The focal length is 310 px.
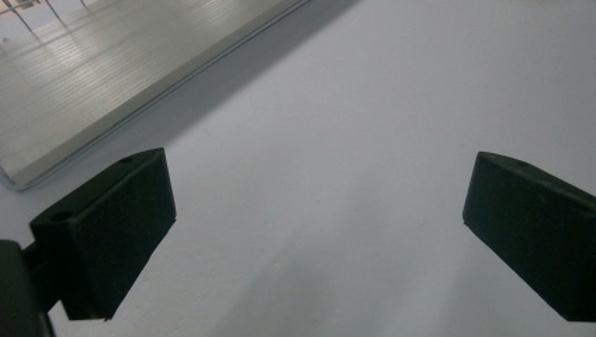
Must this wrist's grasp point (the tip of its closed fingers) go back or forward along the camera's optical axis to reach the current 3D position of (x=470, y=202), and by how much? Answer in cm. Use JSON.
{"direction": "back", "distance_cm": 1.9}

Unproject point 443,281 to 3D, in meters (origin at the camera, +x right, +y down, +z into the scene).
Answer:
(0.067, 0.052, 0.141)

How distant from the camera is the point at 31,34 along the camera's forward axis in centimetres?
25.7

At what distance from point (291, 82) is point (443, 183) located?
0.417 feet

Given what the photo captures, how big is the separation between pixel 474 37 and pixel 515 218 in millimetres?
236

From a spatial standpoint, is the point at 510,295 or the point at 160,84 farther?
the point at 160,84

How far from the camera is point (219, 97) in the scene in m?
0.221

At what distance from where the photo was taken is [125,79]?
21.5cm

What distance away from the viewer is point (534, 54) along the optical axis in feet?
0.784

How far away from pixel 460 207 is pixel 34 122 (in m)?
0.261

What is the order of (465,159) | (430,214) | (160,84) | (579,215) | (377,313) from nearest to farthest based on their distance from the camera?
(579,215)
(377,313)
(430,214)
(465,159)
(160,84)

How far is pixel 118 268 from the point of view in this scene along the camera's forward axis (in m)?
0.068

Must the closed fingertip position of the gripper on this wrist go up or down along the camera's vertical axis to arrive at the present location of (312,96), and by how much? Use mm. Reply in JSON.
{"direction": "up", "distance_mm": 54}

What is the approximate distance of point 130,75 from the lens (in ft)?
0.713

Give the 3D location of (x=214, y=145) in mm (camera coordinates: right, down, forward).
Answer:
(-53, -15, 194)

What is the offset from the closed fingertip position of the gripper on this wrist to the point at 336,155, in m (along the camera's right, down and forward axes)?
(0.014, -0.010, 0.075)

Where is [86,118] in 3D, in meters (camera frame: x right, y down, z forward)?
(-0.135, -0.032, 0.192)

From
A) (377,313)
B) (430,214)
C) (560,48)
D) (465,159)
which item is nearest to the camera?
(377,313)

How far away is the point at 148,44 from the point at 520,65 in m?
0.289

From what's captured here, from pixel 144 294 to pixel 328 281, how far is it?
0.086m

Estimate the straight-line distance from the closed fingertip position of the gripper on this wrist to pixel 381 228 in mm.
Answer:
63

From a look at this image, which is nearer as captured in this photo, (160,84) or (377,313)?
(377,313)

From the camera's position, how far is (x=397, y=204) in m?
0.165

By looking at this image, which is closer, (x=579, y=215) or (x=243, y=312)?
(x=579, y=215)

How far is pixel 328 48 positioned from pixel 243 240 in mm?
175

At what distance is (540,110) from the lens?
0.203 metres

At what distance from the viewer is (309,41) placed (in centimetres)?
25.9
